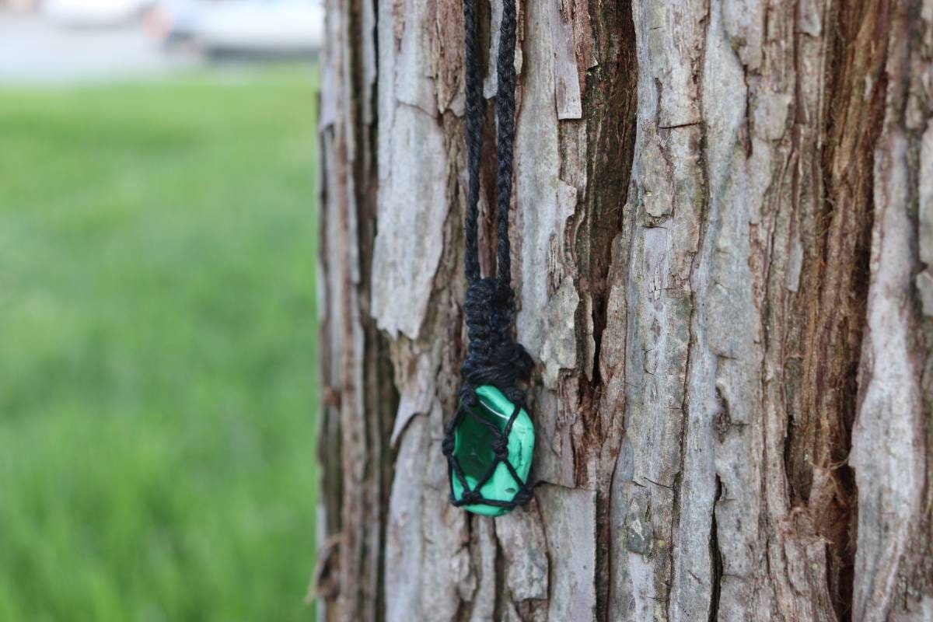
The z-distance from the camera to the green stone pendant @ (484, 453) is 277 millimeters.
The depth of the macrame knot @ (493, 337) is 269 millimeters.
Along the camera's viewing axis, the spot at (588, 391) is 271 millimeters out.
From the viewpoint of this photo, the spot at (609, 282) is 266 millimeters away.
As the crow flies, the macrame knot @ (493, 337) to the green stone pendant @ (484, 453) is 26 millimeters.
